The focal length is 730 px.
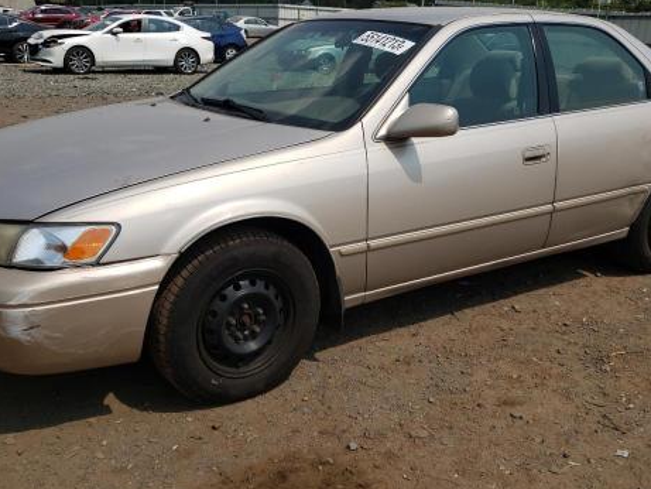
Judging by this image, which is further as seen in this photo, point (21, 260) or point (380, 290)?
point (380, 290)

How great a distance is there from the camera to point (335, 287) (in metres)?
3.26

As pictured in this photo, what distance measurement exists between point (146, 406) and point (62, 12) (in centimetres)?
3348

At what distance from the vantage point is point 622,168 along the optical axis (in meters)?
4.19

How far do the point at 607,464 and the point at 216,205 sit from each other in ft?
5.84

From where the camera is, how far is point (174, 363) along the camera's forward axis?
2.86m

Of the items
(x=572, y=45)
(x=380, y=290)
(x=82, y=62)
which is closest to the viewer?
(x=380, y=290)

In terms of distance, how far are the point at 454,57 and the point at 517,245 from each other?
1040mm

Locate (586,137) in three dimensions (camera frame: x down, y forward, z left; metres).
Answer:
(-0.58, 3.96, -1.41)

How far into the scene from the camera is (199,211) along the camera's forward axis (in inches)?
109

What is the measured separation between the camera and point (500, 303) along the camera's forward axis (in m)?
4.31

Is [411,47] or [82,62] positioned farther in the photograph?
[82,62]

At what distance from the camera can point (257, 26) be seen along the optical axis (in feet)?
119

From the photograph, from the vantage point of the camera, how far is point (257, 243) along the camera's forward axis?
294 centimetres

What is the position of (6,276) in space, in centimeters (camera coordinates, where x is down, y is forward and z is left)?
(11, 254, 111)

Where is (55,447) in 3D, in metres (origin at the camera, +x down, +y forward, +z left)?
(0.76, 2.78, 1.02)

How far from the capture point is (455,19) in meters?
3.72

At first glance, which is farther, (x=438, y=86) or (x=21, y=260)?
(x=438, y=86)

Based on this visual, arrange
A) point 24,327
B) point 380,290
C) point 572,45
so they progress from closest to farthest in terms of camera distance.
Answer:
point 24,327, point 380,290, point 572,45

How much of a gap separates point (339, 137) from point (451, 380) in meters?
1.22

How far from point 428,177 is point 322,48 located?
3.20 feet

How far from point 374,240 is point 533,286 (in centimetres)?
169

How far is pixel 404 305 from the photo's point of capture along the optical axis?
13.7ft
